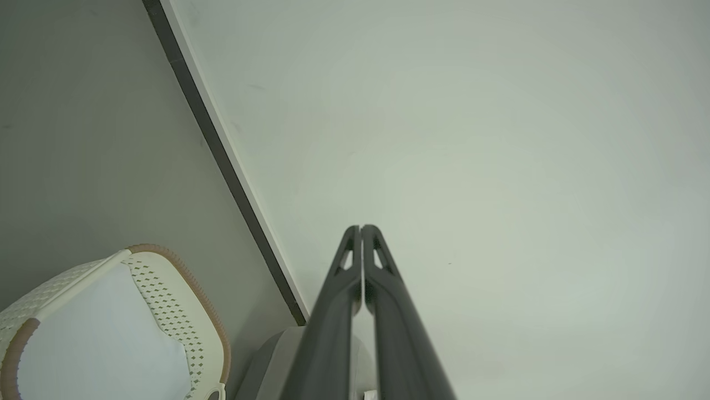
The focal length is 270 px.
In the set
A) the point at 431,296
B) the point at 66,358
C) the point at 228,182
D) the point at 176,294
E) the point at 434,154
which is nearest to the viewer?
the point at 66,358

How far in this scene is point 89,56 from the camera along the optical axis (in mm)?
448

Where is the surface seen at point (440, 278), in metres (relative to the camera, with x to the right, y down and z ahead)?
(0.272, 0.210, 0.867)

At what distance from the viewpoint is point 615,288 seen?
0.813 meters

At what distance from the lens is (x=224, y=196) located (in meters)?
0.755

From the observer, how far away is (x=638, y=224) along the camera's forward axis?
702 millimetres

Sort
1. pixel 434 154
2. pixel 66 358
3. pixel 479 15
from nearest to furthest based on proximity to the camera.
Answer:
pixel 66 358, pixel 479 15, pixel 434 154

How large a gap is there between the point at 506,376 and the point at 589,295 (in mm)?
497

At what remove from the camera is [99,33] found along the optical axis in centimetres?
47.0

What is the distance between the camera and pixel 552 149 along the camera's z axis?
638 millimetres

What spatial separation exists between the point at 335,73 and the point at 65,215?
55.7 cm

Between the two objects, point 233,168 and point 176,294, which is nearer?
point 176,294

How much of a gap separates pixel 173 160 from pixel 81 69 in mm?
221

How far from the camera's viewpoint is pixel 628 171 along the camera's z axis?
25.17 inches

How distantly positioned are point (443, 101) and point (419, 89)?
0.063 metres

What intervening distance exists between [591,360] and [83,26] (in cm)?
174.9

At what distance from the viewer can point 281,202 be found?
0.790 metres

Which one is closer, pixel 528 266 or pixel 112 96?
pixel 112 96

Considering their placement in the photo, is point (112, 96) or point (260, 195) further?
point (260, 195)

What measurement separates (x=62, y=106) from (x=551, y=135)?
96.0 centimetres

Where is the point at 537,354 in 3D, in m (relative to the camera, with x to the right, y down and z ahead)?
(0.691, 0.539, 0.999)

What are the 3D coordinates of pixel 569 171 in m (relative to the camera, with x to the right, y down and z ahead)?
(0.535, -0.102, 0.659)

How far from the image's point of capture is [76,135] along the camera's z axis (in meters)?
0.420
